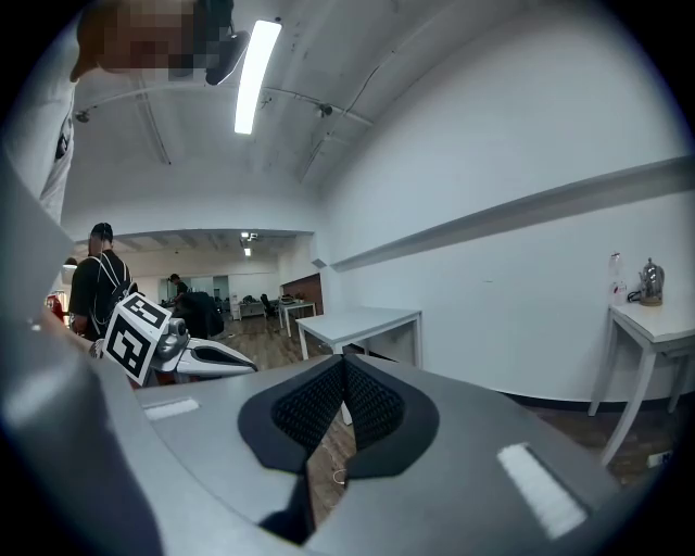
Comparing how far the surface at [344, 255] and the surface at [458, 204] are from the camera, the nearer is the surface at [458, 204].
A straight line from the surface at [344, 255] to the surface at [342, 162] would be 1.56 m long.
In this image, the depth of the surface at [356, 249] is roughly 2.24 m.
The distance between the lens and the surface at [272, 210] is 2.64 m.
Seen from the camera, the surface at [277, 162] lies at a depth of 2.49 m.
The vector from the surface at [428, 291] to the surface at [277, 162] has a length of 3.18 m.
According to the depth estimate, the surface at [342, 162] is 2.37 m from the camera.
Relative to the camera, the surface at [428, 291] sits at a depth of 1.51 m.
